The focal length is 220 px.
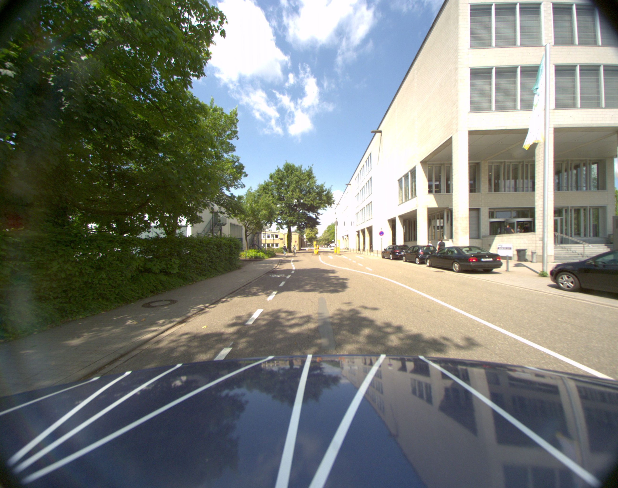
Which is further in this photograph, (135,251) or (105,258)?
(135,251)

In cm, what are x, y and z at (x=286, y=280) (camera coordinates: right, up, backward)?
(-111, -162, -1036)

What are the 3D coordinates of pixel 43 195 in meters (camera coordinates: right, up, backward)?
(-7.05, 1.36, -5.74)

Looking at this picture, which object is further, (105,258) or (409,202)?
(409,202)

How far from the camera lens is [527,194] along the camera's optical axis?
1957cm

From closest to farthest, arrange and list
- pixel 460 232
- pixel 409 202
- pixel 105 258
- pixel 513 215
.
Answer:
pixel 105 258 → pixel 460 232 → pixel 409 202 → pixel 513 215

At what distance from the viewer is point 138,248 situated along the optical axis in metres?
6.14

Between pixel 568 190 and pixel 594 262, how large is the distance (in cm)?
2082

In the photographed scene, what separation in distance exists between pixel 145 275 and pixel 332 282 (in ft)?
22.8

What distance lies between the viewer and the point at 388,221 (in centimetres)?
2919

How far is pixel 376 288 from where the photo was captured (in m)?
7.96

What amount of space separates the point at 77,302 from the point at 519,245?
23697 millimetres

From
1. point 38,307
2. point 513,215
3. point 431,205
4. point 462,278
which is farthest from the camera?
point 513,215

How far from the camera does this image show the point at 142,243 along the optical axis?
21.4ft

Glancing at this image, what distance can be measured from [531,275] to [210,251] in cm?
1565

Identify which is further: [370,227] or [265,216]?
[370,227]

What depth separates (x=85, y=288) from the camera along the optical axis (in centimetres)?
477

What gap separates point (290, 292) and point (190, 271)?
175 inches

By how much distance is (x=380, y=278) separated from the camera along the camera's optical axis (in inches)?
412

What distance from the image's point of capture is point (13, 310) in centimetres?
378

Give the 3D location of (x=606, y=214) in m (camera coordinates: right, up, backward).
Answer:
(26.50, 2.86, -19.42)

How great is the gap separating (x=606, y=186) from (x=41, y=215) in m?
36.4

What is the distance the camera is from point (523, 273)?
10988 mm
